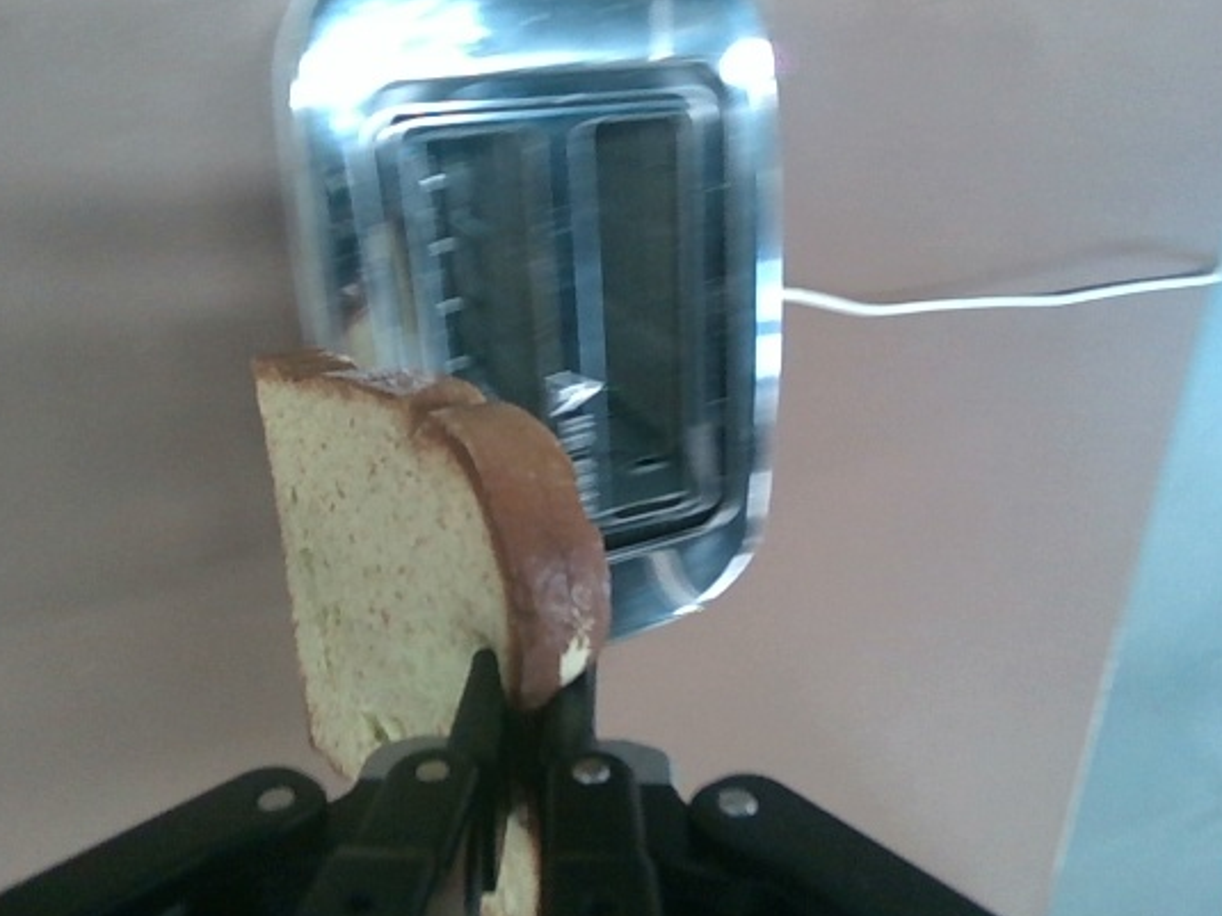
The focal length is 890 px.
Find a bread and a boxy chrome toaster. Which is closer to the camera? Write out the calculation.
Bread: at (441, 542), depth ≈ 15.5 cm
Boxy chrome toaster: at (528, 97), depth ≈ 26.3 cm
Comparison: 15.5 < 26.3
Closer: bread
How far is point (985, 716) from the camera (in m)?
0.738
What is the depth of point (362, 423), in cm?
17.7
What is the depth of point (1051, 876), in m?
0.853
